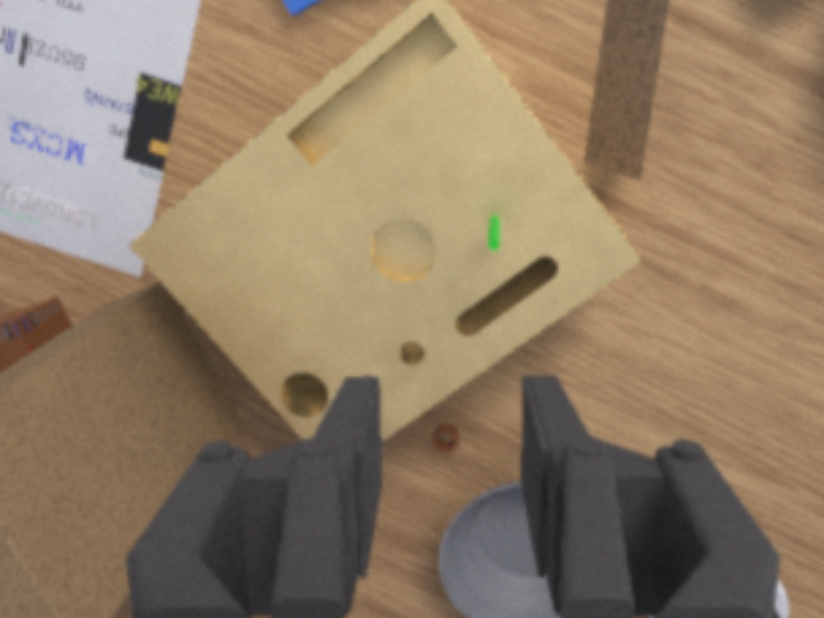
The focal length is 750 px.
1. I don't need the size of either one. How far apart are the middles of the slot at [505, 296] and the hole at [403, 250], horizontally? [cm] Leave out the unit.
5.7
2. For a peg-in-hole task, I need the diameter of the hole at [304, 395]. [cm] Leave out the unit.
2.6
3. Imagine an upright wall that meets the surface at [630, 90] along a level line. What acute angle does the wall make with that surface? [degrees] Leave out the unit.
29
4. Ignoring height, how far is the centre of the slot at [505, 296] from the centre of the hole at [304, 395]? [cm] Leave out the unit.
12.1
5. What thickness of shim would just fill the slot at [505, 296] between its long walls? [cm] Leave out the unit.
1.3
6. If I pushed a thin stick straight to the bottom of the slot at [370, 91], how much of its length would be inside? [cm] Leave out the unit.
1.8
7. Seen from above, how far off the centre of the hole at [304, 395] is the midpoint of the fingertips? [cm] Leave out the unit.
13.8
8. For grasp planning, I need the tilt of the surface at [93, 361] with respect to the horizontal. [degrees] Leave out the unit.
90
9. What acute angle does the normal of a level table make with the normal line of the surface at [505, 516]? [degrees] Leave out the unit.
0
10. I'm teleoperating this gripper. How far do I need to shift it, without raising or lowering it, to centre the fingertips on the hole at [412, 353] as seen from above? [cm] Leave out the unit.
8.5
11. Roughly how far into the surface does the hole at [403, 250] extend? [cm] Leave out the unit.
0.8
